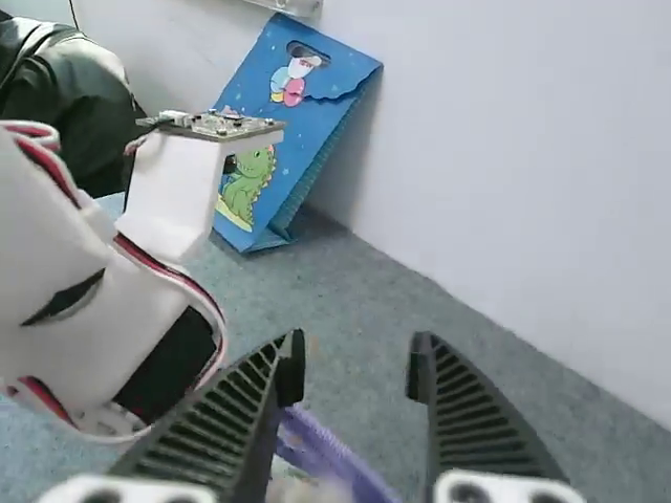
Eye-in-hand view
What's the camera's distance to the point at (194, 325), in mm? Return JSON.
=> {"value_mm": 166}
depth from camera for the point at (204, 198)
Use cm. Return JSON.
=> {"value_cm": 17.2}
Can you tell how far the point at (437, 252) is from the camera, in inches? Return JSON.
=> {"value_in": 21.3}
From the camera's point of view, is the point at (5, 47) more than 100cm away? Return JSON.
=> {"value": false}
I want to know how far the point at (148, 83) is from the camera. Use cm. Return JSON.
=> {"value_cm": 83.5}
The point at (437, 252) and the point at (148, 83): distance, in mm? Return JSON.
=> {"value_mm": 616}
